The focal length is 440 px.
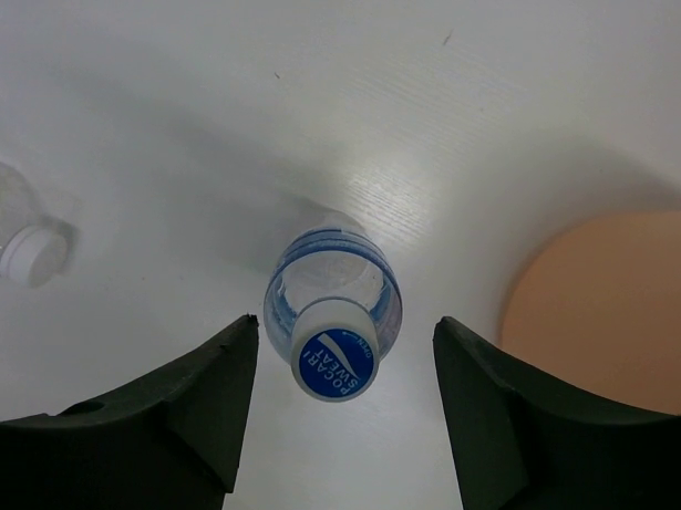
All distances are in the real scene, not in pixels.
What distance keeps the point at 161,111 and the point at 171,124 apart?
0.44 inches

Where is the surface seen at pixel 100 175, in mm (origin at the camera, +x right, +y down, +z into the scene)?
(-177, -59, 325)

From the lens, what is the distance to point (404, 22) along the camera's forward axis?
0.317 metres

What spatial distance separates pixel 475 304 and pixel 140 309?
0.271 metres

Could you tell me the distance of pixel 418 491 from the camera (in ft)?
1.277

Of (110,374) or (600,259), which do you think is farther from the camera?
(110,374)

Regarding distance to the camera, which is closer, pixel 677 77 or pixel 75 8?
pixel 75 8

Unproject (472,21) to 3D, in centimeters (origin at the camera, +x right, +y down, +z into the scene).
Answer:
(9.8, -17.3, 32.0)

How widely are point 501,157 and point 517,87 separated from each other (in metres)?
0.053

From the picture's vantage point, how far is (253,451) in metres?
0.372

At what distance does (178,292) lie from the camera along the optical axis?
1.129ft

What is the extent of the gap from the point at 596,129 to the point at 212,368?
1.170 feet

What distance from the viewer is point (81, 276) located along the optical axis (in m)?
0.338

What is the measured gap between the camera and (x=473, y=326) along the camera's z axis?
0.363m

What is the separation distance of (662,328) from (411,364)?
182 millimetres

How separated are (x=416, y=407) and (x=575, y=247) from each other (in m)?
0.185

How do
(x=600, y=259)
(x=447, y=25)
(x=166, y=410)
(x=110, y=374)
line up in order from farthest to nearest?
(x=110, y=374) > (x=447, y=25) > (x=600, y=259) > (x=166, y=410)

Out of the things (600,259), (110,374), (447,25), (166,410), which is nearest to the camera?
(166,410)

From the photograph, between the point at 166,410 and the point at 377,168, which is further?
the point at 377,168

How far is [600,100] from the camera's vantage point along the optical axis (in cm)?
33.5

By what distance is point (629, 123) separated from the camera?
0.340 m

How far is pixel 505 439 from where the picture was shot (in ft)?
0.270

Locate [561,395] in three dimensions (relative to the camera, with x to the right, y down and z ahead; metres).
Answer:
(0.041, 0.026, 0.079)
